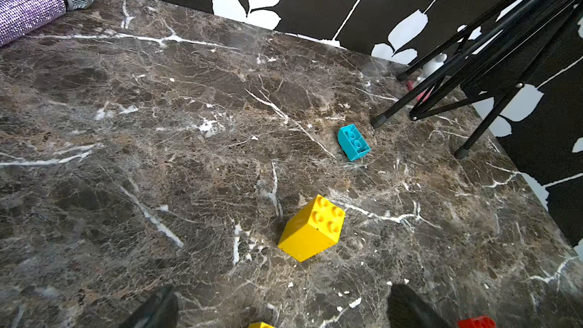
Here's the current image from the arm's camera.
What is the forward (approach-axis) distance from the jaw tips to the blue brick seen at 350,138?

29.0cm from the fingertips.

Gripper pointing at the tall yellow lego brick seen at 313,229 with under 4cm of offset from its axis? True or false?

false

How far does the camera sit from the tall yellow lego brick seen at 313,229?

Estimated at 22.0cm.

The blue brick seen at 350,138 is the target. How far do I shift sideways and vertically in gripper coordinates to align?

Go 11.0cm right and 6.4cm down.

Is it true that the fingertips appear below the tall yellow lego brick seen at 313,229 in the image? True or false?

True.

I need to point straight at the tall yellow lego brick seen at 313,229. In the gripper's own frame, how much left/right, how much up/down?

Go 3.1cm right and 6.7cm down.

